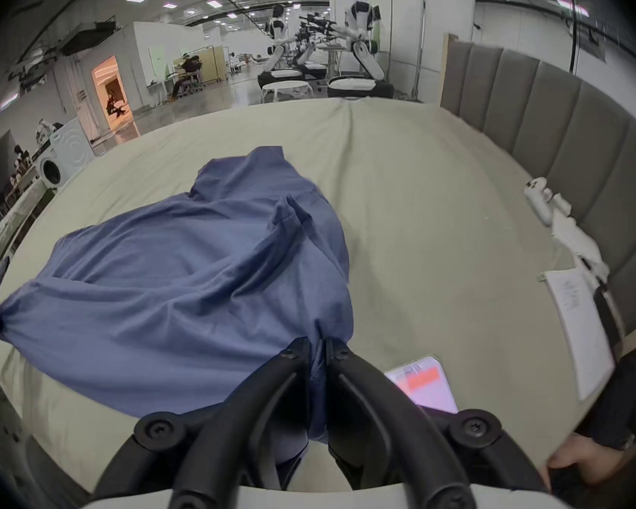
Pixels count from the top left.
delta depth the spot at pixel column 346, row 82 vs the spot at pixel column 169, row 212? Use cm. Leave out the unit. 149.4
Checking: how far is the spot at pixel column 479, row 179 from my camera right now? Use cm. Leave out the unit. 35.0
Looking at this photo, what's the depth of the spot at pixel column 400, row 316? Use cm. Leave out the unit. 19.7
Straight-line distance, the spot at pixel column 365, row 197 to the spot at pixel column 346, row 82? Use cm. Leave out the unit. 225.1
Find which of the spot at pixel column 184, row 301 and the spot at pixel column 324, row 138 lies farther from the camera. spot at pixel column 324, row 138
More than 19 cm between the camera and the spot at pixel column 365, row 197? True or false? True.
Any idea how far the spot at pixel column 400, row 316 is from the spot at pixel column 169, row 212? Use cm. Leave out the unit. 33.8
